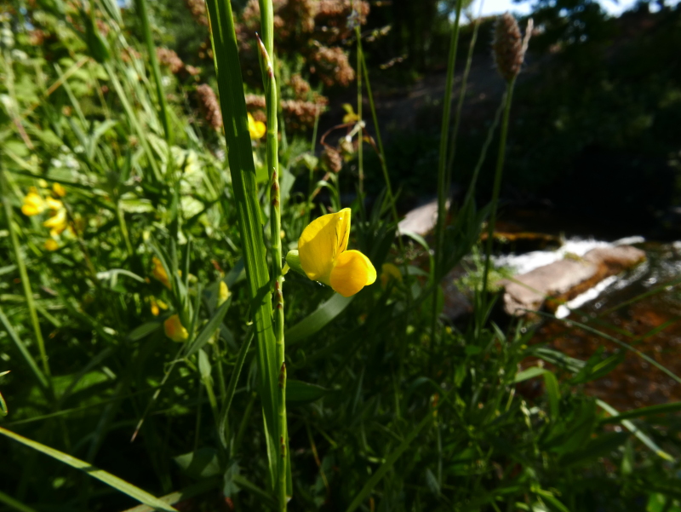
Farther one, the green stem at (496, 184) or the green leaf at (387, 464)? The green stem
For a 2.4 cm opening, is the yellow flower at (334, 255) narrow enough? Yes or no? Yes
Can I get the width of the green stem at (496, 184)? Around 0.2 cm
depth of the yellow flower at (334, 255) Around 11.3 cm
